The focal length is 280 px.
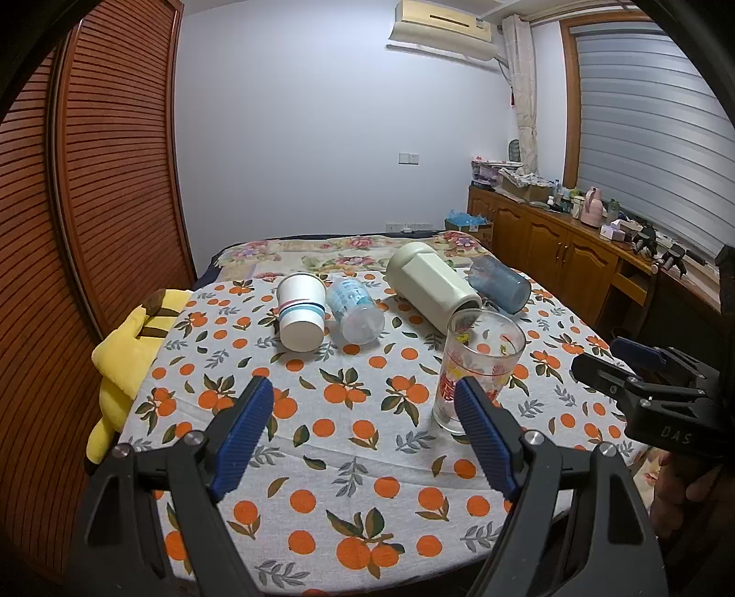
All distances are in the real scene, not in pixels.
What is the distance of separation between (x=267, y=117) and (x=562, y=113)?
2247 millimetres

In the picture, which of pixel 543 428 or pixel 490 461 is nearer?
pixel 490 461

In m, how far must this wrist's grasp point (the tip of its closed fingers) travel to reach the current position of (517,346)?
0.141

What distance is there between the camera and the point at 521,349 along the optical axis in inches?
7.24

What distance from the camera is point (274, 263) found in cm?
119.5

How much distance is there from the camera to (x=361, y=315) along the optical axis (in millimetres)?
332

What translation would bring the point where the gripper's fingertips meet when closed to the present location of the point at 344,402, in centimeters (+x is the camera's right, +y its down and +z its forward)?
(-2.0, 6.2, 14.0)

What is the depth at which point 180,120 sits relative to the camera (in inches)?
57.63

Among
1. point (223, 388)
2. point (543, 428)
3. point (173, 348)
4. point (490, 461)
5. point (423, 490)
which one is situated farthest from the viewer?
point (173, 348)

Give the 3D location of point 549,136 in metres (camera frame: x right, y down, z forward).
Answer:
(1.471, -1.353, 1.582)

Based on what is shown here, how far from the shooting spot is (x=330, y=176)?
2.020 m

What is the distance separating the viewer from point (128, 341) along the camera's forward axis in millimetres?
408

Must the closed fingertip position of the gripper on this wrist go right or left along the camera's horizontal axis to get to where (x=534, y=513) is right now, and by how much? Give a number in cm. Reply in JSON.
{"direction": "right", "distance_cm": 4.1}

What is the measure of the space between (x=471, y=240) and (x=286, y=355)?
137.8 cm

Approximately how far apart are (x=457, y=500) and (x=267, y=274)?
3.475 feet

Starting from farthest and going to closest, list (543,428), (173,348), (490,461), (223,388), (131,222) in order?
(131,222), (173,348), (223,388), (543,428), (490,461)

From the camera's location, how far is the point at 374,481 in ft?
0.655

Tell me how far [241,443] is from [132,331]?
0.572m

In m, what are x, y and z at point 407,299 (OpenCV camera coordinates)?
(0.062, -0.010, 0.406)

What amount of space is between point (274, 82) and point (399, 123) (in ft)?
3.395

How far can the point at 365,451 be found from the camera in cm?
22.4

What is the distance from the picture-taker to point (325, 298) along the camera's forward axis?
37.1 centimetres

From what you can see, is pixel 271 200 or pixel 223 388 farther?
pixel 271 200

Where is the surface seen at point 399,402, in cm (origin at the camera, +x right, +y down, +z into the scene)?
(3.5, 9.8, 27.4)

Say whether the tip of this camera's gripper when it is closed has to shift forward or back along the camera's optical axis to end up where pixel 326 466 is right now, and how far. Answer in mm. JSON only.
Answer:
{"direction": "forward", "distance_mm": 79}

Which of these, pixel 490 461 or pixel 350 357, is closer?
pixel 490 461

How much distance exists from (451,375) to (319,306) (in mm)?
187
